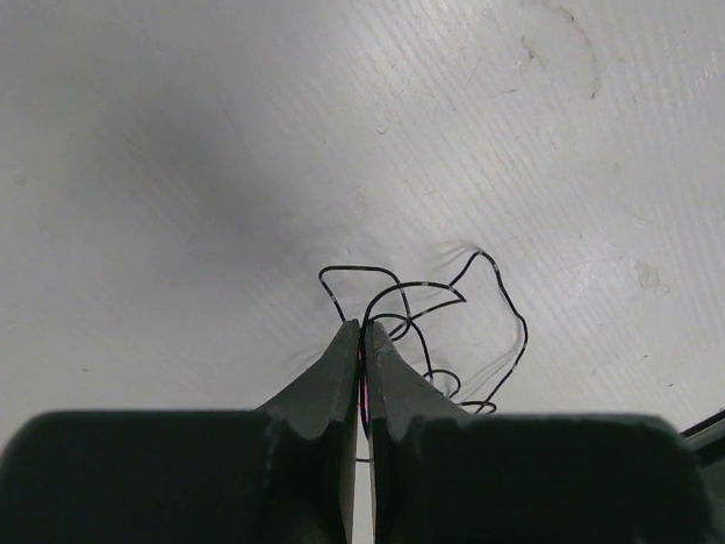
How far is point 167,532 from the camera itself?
28 millimetres

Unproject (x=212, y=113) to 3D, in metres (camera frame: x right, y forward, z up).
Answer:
(-0.051, 0.155, 0.054)

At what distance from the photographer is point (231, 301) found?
0.614 ft

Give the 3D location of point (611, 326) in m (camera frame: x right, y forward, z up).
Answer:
(0.119, 0.215, -0.026)

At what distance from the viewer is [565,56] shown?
0.159m

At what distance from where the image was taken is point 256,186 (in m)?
0.167

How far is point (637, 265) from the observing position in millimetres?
201

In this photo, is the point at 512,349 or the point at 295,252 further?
the point at 512,349

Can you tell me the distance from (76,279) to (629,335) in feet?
0.808

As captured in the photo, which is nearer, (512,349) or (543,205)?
(543,205)

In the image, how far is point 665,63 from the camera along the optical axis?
0.537ft

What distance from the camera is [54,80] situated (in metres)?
0.145

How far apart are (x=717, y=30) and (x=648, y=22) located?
2.7cm

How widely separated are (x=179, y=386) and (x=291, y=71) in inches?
5.55

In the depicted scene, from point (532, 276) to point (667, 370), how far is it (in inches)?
4.08

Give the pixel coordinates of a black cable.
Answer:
[429,306]

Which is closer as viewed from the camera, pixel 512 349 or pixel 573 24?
pixel 573 24

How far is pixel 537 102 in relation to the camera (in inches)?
6.50
